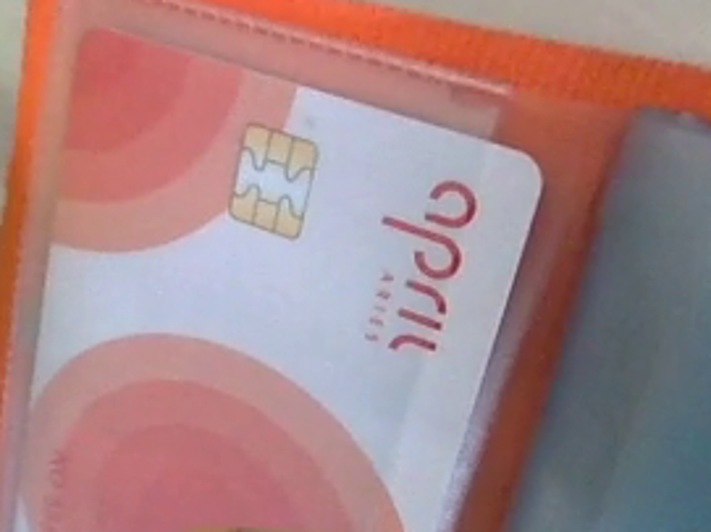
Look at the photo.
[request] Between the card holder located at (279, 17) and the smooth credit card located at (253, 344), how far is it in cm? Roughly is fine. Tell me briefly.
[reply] Best guess: 4cm.
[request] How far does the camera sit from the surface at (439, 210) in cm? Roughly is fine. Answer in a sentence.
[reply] The camera is 11cm from the surface at (439, 210).
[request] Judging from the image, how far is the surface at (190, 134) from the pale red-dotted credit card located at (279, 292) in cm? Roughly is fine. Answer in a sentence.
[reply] I'd say 2cm.
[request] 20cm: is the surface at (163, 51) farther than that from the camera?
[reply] nope
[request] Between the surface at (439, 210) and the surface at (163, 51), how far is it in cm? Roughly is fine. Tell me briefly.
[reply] roughly 4cm
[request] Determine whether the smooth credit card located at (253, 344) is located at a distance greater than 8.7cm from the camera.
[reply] yep
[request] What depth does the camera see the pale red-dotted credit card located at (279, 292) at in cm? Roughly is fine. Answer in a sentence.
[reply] The pale red-dotted credit card located at (279, 292) sits about 12cm away.
